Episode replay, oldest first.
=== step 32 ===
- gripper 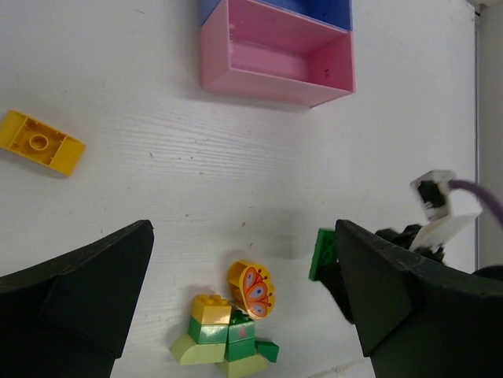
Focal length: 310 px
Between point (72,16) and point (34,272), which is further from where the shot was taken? Point (72,16)
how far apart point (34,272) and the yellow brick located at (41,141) 21.6 cm
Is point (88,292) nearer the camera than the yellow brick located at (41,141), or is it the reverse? Point (88,292)
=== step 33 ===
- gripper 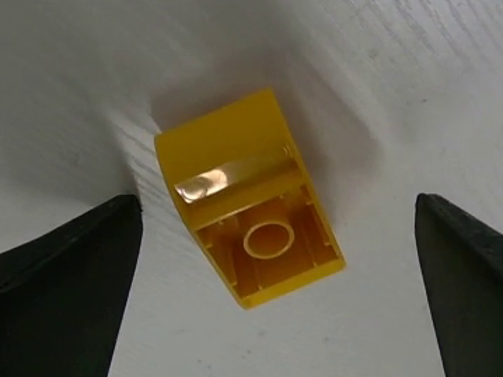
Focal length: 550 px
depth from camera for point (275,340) 20.2 cm
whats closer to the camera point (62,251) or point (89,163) Point (62,251)
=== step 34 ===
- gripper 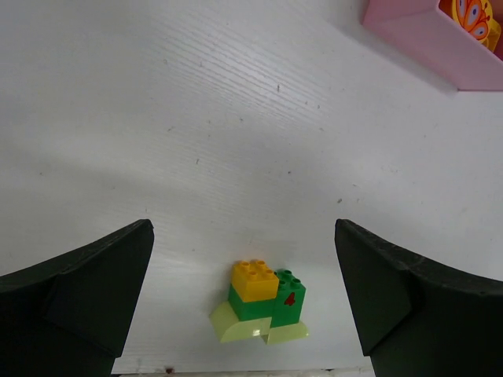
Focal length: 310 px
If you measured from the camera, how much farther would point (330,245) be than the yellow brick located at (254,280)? 6.7 cm
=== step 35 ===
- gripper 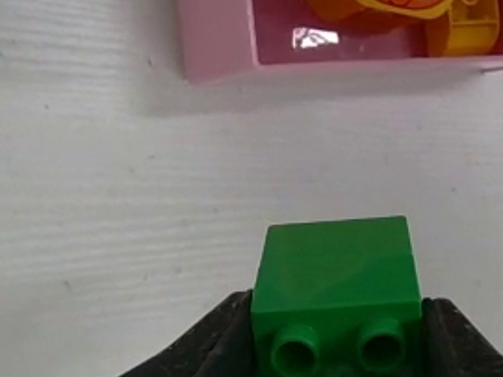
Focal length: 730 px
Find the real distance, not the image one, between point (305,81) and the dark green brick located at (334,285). 20.6 cm
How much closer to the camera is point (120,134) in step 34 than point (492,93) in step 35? 16.5 cm
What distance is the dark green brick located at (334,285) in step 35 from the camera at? 13.6 cm
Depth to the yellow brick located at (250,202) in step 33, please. 13.0 cm
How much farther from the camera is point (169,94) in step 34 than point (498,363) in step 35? 11.8 cm
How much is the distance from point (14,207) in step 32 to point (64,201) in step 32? 3.7 cm
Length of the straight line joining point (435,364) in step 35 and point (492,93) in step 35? 29.3 cm
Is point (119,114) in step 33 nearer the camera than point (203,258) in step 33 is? Yes
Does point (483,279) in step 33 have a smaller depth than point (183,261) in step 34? Yes
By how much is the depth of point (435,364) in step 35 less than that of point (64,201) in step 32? 16.5 cm
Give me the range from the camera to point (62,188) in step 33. 14.6 cm
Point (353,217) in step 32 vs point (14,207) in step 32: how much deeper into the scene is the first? 20.7 cm
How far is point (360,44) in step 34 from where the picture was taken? 27.0 cm
